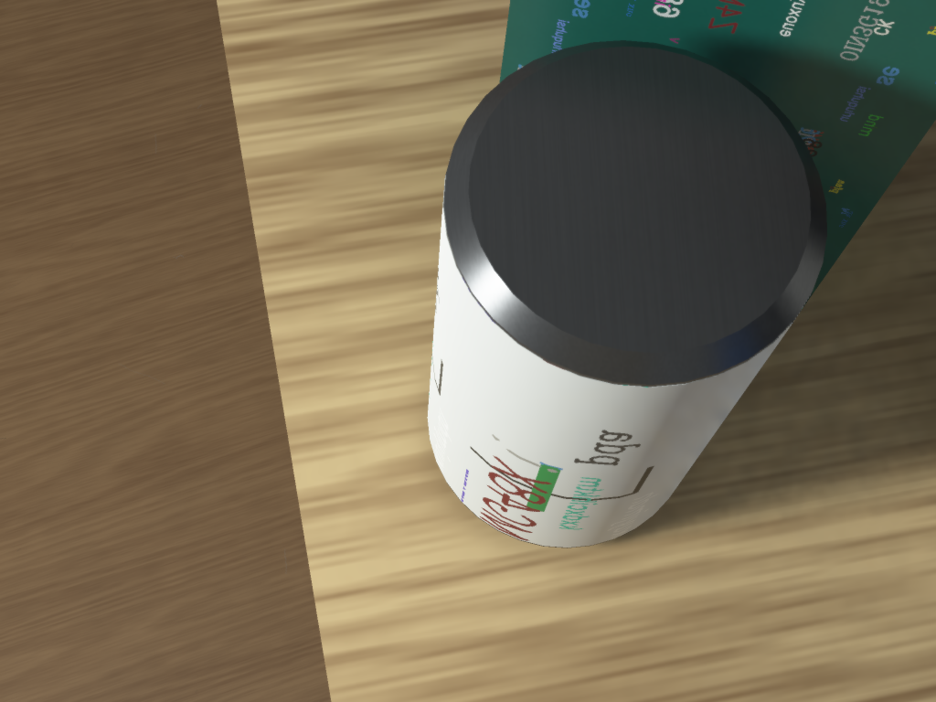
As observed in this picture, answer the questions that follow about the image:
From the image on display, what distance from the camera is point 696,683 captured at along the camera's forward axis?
0.320m

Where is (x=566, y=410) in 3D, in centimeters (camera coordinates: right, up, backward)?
(1.7, -1.0, -23.8)

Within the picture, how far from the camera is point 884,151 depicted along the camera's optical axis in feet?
0.914

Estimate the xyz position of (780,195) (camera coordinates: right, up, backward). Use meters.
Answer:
(0.053, 0.026, -0.230)

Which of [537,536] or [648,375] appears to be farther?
[537,536]

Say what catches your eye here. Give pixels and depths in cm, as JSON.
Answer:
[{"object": "can", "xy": [611, 282], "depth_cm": 22.2}]

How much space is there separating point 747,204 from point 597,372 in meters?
0.039

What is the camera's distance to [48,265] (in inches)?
42.72

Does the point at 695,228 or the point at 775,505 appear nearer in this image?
the point at 695,228

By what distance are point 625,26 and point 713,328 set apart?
0.071 meters

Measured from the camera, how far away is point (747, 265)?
22.5 centimetres

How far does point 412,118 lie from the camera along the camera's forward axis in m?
0.372

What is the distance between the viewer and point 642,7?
254 mm

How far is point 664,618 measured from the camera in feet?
1.068

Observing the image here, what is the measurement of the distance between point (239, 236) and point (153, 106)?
0.470ft

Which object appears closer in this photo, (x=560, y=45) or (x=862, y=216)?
(x=560, y=45)

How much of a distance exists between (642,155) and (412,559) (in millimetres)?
134

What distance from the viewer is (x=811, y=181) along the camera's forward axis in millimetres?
233
